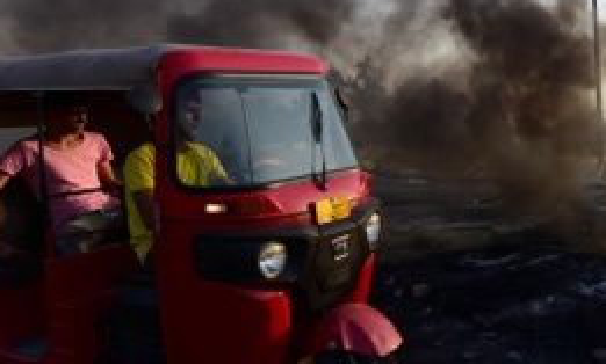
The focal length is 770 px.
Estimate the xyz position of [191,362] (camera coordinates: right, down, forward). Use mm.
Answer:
(-595, 1002, 4656)

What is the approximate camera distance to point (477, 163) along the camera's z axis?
21.9 meters

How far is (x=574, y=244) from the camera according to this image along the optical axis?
11474mm

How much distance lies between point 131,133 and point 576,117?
42.7 feet

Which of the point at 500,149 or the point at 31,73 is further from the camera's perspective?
the point at 500,149

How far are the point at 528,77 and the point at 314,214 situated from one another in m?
15.0

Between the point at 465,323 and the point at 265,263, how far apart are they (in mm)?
3689

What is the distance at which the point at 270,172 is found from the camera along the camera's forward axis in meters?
4.75

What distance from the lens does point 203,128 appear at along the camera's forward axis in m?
4.67

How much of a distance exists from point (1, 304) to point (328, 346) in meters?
2.37

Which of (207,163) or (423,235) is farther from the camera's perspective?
(423,235)

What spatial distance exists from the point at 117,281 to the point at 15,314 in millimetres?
824

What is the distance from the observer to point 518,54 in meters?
18.8

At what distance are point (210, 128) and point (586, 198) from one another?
1619 centimetres

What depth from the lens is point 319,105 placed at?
522cm

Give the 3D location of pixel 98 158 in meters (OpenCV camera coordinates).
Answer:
(-1.47, -0.19, 6.04)

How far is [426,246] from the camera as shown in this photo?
477 inches

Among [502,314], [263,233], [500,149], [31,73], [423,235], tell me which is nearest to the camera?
[263,233]

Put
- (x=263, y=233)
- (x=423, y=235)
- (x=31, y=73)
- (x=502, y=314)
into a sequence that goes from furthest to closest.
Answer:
(x=423, y=235), (x=502, y=314), (x=31, y=73), (x=263, y=233)

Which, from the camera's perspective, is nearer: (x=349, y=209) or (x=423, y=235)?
(x=349, y=209)

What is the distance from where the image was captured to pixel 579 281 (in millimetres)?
8315

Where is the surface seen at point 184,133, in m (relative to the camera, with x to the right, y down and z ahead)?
(-0.66, -0.29, 4.57)

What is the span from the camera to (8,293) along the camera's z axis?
575 centimetres
